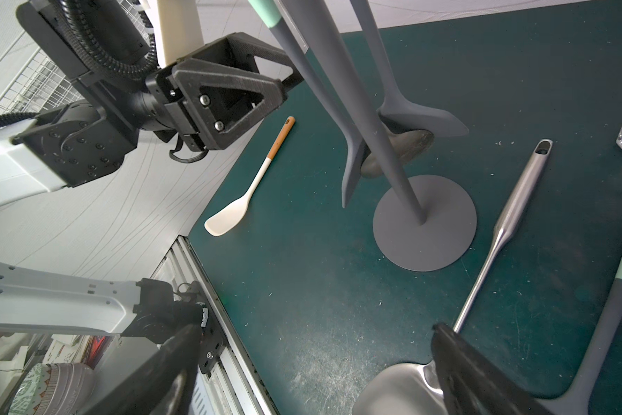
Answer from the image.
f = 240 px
- Must the end effector translate rightward to align with the kitchen utensil rack at column 437, row 232?
= Yep
- What's the horizontal offset of the turner at column 520, row 196 from the tool tip in this view (cm)? Number only. Positive means right.
= 24.6
- Along the approach direction, how far is the turner at column 520, row 196 past the fingertips (cm)? Number only.
= 19.5
